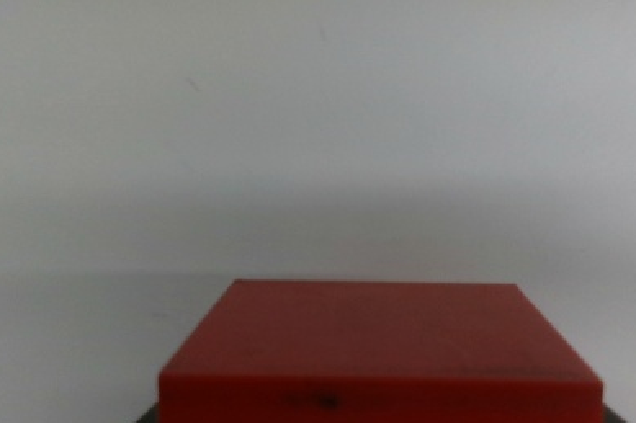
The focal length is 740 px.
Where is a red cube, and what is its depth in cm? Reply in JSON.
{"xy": [380, 404], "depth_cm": 8.7}
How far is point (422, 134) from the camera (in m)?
0.18
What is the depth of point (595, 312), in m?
0.18
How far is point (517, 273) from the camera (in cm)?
18.0
